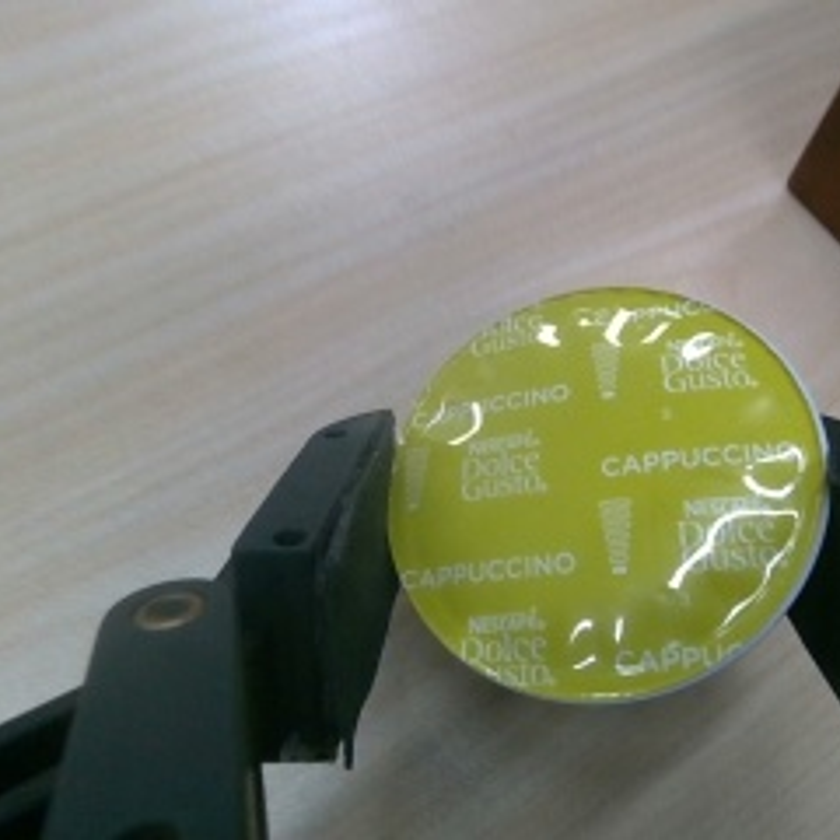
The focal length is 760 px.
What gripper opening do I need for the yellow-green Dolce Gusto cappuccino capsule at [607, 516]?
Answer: 4.8 centimeters
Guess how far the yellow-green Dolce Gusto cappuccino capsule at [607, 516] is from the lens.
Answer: 7.8 centimeters
